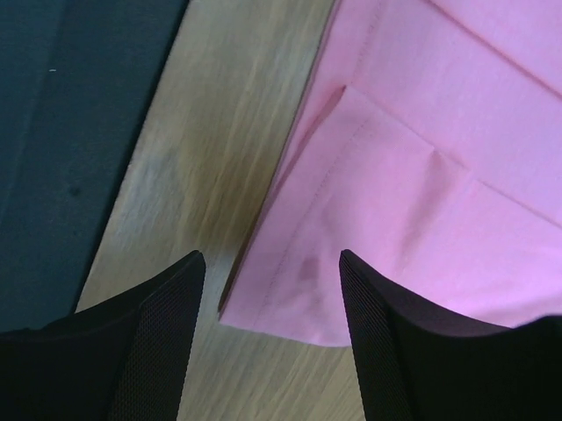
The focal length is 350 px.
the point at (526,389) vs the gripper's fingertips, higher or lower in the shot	Lower.
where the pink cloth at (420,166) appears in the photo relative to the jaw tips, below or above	Above.
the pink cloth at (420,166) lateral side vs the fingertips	Right.
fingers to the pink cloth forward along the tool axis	46 millimetres.
